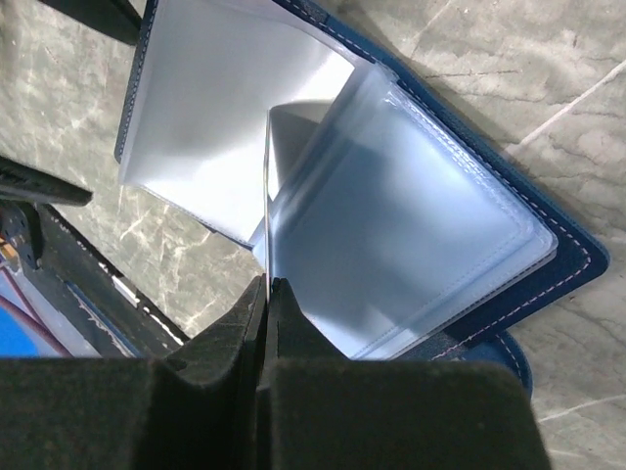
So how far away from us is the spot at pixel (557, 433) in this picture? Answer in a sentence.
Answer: Looking through the camera, the spot at pixel (557, 433) is about 14.4 centimeters away.
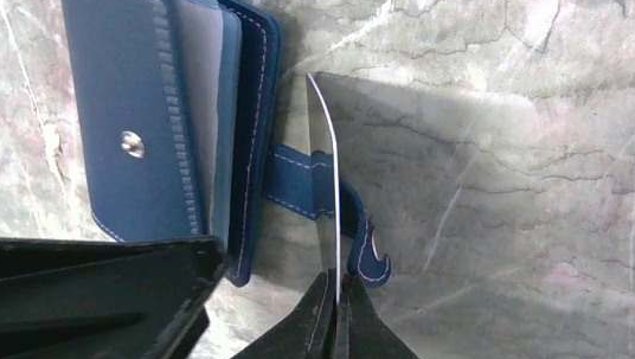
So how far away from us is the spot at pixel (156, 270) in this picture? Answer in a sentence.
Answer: Looking through the camera, the spot at pixel (156, 270) is about 15.0 centimeters away.
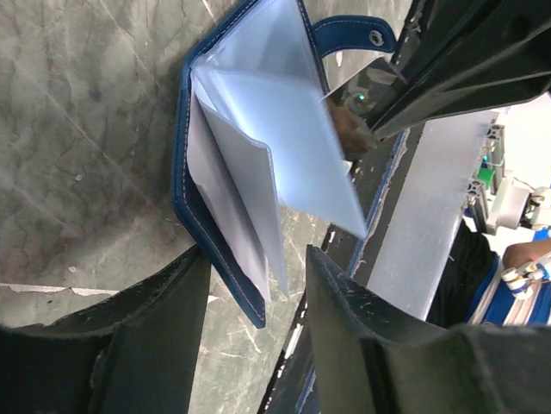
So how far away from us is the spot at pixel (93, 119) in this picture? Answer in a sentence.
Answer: Looking through the camera, the spot at pixel (93, 119) is about 13.4 centimeters away.
